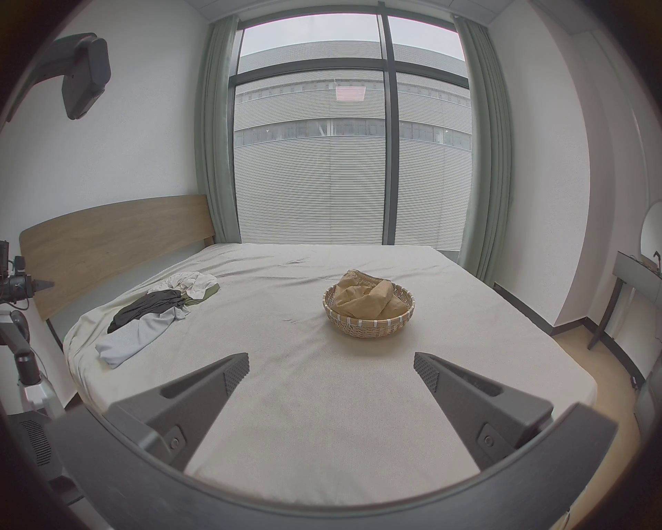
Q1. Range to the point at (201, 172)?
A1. 1278 millimetres from the camera.

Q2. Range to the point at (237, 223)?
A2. 1495 millimetres from the camera.

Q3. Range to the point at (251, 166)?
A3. 1412 millimetres from the camera.

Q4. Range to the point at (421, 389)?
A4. 302 millimetres from the camera.

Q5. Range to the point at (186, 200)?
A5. 1136 millimetres from the camera.

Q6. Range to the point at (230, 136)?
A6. 1287 millimetres from the camera.

